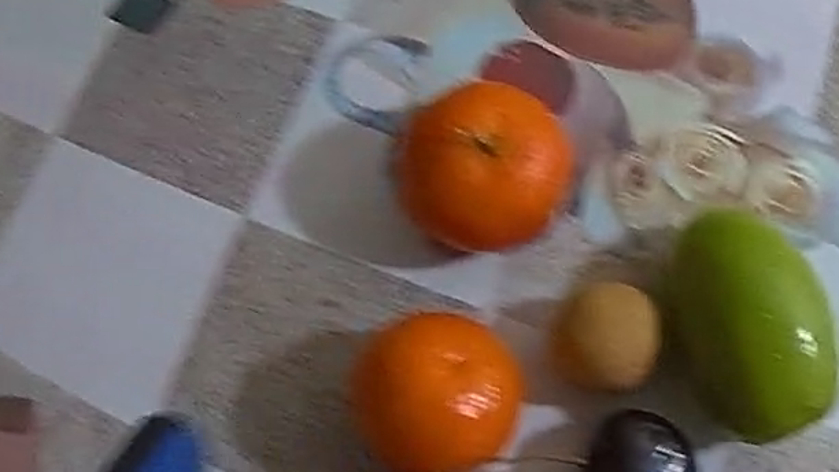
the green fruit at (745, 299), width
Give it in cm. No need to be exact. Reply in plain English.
The real-world width of the green fruit at (745, 299) is close to 3 cm.
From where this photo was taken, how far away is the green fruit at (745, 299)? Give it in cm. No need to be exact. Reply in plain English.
The depth of the green fruit at (745, 299) is 17 cm.
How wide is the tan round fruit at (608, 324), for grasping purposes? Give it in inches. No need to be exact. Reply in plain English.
The breadth of the tan round fruit at (608, 324) is about 1 in.
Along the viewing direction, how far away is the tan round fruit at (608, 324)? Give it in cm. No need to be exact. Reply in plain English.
Along the camera's viewing axis, the tan round fruit at (608, 324) is 18 cm out.
